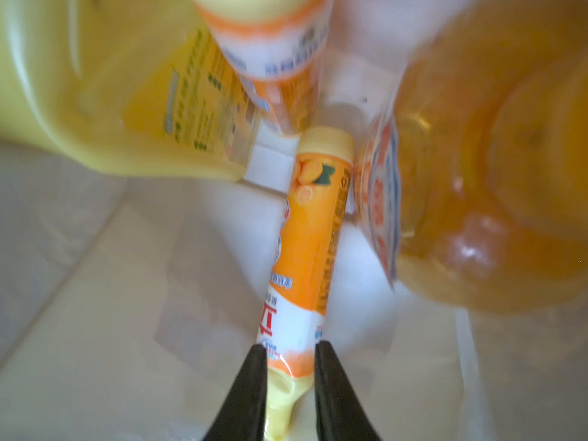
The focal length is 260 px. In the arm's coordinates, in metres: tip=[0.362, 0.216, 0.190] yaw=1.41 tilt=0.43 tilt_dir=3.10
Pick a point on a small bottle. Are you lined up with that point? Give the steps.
Small bottle: at (295, 303)
Where the gripper would land: (299, 275)
Gap right in the picture ≈ -0.003 m
Gap up in the picture ≈ -0.021 m
Picture right, in the arm's axes = (cos(yaw), sin(yaw)) = (cos(1.41), sin(1.41)) = (0.160, 0.987)
Picture up, in the arm's axes = (-sin(yaw), cos(yaw)) = (-0.987, 0.160)
Move = gap right × picture right + gap up × picture up = -0.003 × (0.160, 0.987) + (-0.021) × (-0.987, 0.160) = (0.020, -0.006) m
New position = tip + move = (0.362, 0.216) + (0.020, -0.006) = (0.382, 0.210) m
Length of the move = √(0.020² + (-0.006)²) = 0.021 m
Lined up (within 0.02 m)? 0.021 ≥ 0.02, so no
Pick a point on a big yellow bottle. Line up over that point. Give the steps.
Big yellow bottle: at (90, 72)
Where the gripper would land: (299, 275)
Gap right in the picture ≈ -0.057 m
Gap up in the picture ≈ 0.088 m
Picture right, in the arm's axes = (cos(yaw), sin(yaw)) = (cos(1.41), sin(1.41)) = (0.160, 0.987)
Picture up, in the arm's axes = (-sin(yaw), cos(yaw)) = (-0.987, 0.160)
Move = gap right × picture right + gap up × picture up = -0.057 × (0.160, 0.987) + 0.088 × (-0.987, 0.160) = (-0.096, -0.042) m
New position = tip + move = (0.362, 0.216) + (-0.096, -0.042) = (0.266, 0.174) m
Length of the move = √((-0.096)² + (-0.042)²) = 0.105 m
Lined up to begin with (within 0.02 m)? 0.105 ≥ 0.02, so no
